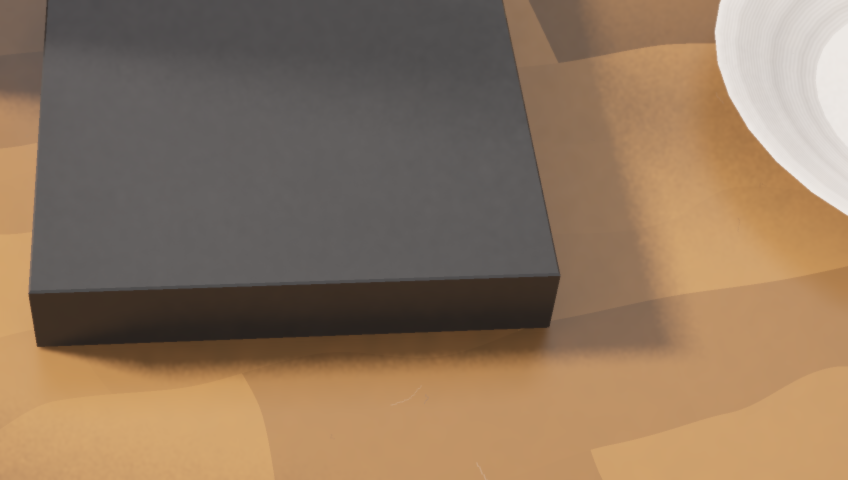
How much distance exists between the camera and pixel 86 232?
2.009 ft

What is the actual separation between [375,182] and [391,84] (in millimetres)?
56

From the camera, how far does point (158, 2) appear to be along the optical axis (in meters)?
0.70

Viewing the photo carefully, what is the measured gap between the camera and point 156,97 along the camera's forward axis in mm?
662

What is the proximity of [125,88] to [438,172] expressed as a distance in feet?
0.43

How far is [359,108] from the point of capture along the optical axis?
2.187 feet

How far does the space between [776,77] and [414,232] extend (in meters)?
0.20

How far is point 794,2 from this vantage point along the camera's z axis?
30.12 inches

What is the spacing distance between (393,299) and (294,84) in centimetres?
11.0

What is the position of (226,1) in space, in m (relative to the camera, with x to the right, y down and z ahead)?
(-0.084, -0.102, 0.703)

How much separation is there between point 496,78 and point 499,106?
17 mm

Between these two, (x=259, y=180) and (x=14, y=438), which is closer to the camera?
(x=14, y=438)

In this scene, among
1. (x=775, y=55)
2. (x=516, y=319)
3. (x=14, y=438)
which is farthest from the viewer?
(x=775, y=55)

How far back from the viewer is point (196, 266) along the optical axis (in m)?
0.61

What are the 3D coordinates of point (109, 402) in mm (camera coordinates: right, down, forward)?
(-115, 60, 603)

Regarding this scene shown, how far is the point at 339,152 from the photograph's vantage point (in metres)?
0.65

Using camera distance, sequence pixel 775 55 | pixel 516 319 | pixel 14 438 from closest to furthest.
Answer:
pixel 14 438, pixel 516 319, pixel 775 55

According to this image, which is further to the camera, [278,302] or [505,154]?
[505,154]

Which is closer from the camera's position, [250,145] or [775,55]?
[250,145]

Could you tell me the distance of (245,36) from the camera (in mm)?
690

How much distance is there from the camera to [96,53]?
676 mm

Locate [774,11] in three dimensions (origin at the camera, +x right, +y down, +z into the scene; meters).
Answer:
(0.161, -0.105, 0.757)

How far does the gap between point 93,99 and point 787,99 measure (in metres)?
0.30
